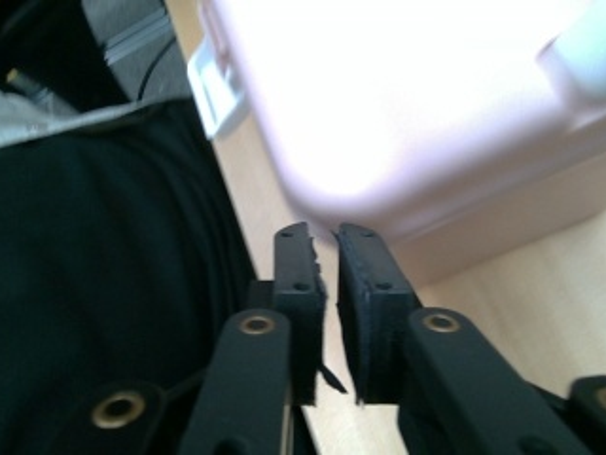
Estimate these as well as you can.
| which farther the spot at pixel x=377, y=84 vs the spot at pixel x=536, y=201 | spot at pixel x=536, y=201 |
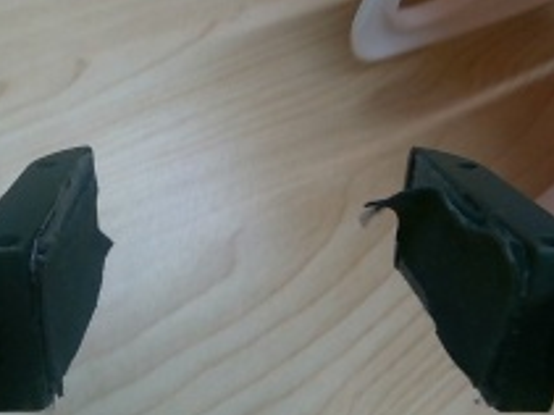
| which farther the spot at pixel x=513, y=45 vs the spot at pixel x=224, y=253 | spot at pixel x=513, y=45 |
